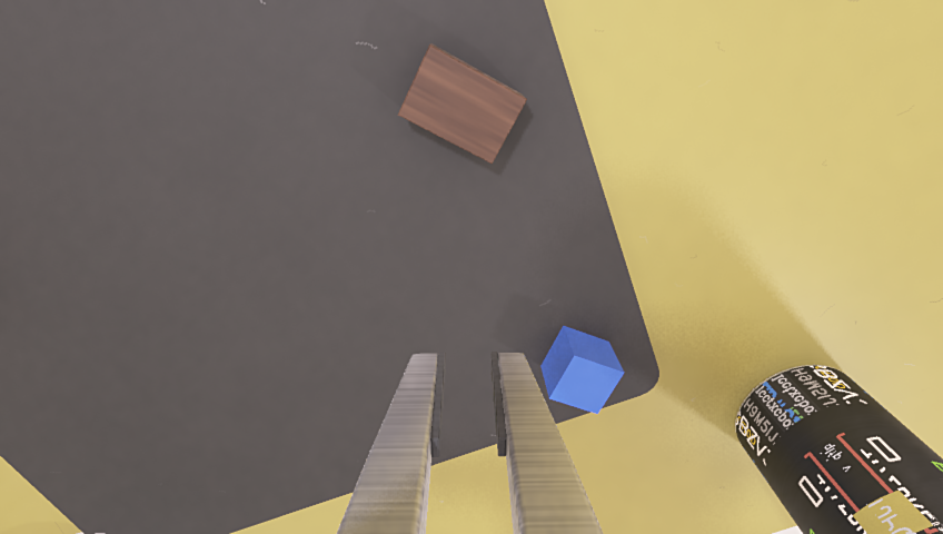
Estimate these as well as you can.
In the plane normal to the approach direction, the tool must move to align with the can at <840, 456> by 159 mm right and 91 mm down.
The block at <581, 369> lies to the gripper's right.
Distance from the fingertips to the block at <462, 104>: 109 mm.
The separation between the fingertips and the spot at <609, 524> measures 256 mm.
